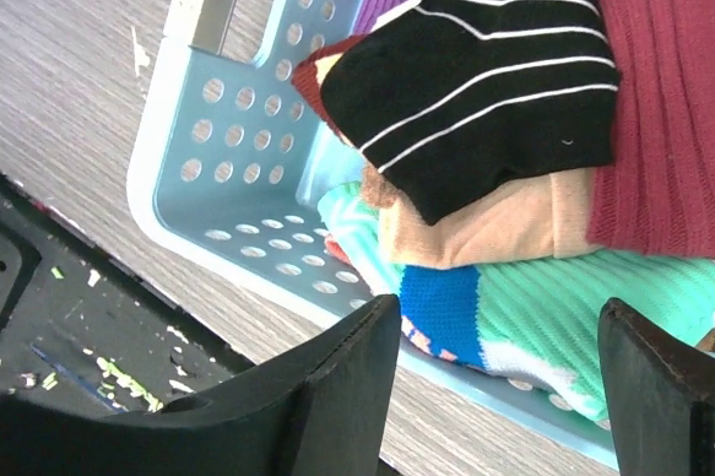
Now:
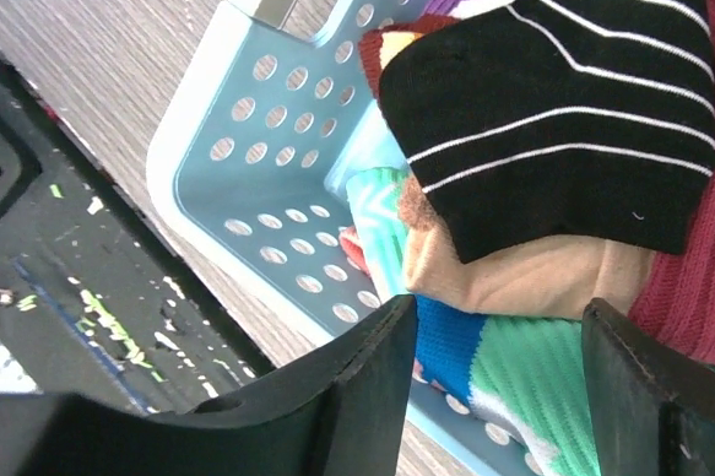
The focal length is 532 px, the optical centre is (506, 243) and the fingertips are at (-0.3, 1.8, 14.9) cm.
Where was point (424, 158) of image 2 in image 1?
[373, 144]
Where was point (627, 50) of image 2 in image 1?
[520, 10]
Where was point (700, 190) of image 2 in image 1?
[613, 105]
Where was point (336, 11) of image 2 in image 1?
[267, 33]
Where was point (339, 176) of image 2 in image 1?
[308, 190]
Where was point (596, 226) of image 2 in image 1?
[536, 163]
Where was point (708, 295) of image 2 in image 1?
[645, 194]
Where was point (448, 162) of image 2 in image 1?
[394, 143]
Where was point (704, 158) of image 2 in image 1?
[607, 77]
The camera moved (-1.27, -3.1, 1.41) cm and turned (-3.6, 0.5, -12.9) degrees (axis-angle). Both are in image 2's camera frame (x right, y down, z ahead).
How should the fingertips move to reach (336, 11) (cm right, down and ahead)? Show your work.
Match in image 1: (267, 33)
Lens distortion: small
Corrected for the turn = (267, 33) rotated by (3.6, -0.5, 12.9) degrees = (313, -58)
Parallax in y = -58 − 11 = -69 px
Pixels from centre = -58 − 243 = -301 px
Depth = (focal length × move down − pixels from centre × move ahead) ÷ parallax = (532 × (-3.1) − (-301) × 1.41) ÷ (-69) = (-1649.2 − (-424.41)) ÷ (-69) = -1224.79 ÷ (-69) = 17.8 cm
Right of the camera = (x − centre x) × depth ÷ focal length = (336 − 506) × 17.8 ÷ 532 = -5.7 cm
Down from the camera = (y − centre y) × depth ÷ focal length = (11 − 243) × 17.8 ÷ 532 = -7.8 cm
Offset = (right, down, depth) − fingertips = (-5.7, -7.8, 17.8) − (-0.3, 1.8, 14.9) = (-5.4, -9.6, 2.9) cm
Is that point where the fingertips would close? no
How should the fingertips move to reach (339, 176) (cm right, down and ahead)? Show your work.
Match in image 1: (308, 190)
Lens distortion: small
Corrected for the turn = (308, 190) rotated by (3.6, -0.5, 12.9) degrees = (321, 112)
Parallax in y = 112 − 176 = -64 px
Pixels from centre = 112 − 243 = -131 px
Depth = (focal length × move down − pixels from centre × move ahead) ÷ parallax = (532 × (-3.1) − (-131) × 1.41) ÷ (-64) = (-1649.2 − (-184.71)) ÷ (-64) = -1464.49 ÷ (-64) = 22.9 cm
Right of the camera = (x − centre x) × depth ÷ focal length = (339 − 506) × 22.9 ÷ 532 = -7.2 cm
Down from the camera = (y − centre y) × depth ÷ focal length = (176 − 243) × 22.9 ÷ 532 = -2.9 cm
Offset = (right, down, depth) − fingertips = (-7.2, -2.9, 22.9) − (-0.3, 1.8, 14.9) = (-6.9, -4.7, 8.0) cm
Is that point where the fingertips would close? no
